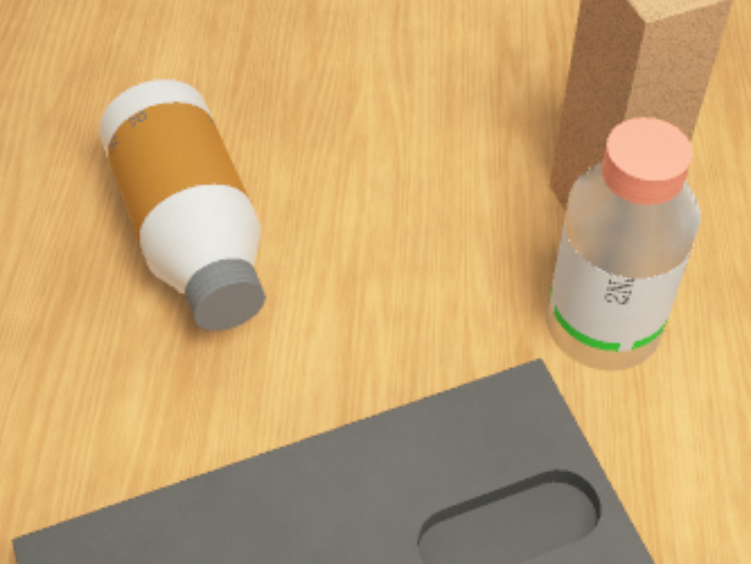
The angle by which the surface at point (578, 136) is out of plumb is 0 deg.
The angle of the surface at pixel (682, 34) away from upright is 0 deg.
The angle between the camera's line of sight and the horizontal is 54 deg.
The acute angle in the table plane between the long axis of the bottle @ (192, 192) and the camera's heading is 22 deg.
